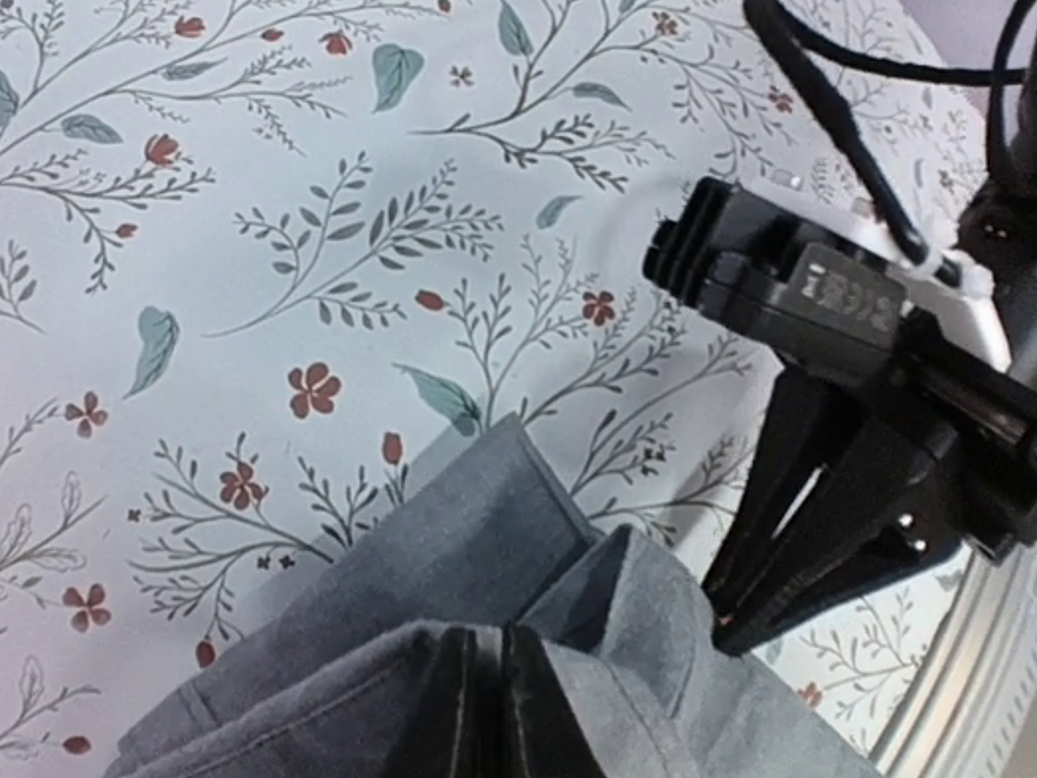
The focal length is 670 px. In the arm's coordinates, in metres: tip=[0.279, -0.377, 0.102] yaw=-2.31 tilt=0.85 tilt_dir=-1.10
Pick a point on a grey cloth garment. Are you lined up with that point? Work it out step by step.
Grey cloth garment: at (449, 575)
Where the gripper would land if it went straight down: (366, 596)
Offset right in the image ≈ 0.024 m
Offset up in the image ≈ 0.006 m
Image right, in the arm's axes = (cos(yaw), sin(yaw)) = (cos(-2.31), sin(-2.31)) = (-0.674, -0.739)
Image up, in the arm's axes = (-sin(yaw), cos(yaw)) = (0.739, -0.674)
Move = offset right × image right + offset up × image up = 0.024 × (-0.674, -0.739) + 0.006 × (0.739, -0.674) = (-0.012, -0.022) m
New position = tip + move = (0.279, -0.377) + (-0.012, -0.022) = (0.267, -0.399) m
Distance to move = √((-0.012)² + (-0.022)²) = 0.025 m
Lined up (within 0.02 m)? 0.025 ≥ 0.02, so no
